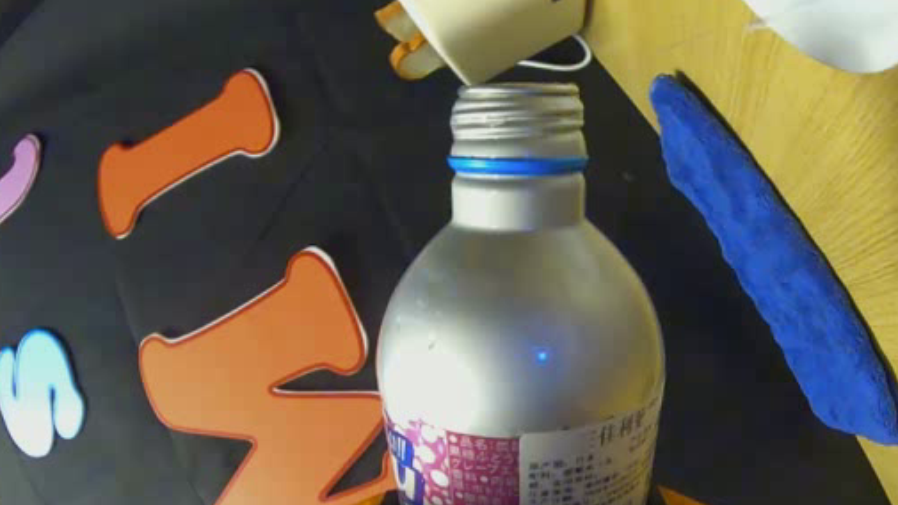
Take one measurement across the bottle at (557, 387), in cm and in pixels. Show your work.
Physical span ~ 5.3 cm
Edge pixels: (379, 387), (662, 387)
Apparent span = 662 - 379 = 283 px
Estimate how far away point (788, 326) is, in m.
0.442
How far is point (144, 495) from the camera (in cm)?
56.0
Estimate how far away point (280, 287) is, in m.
0.596
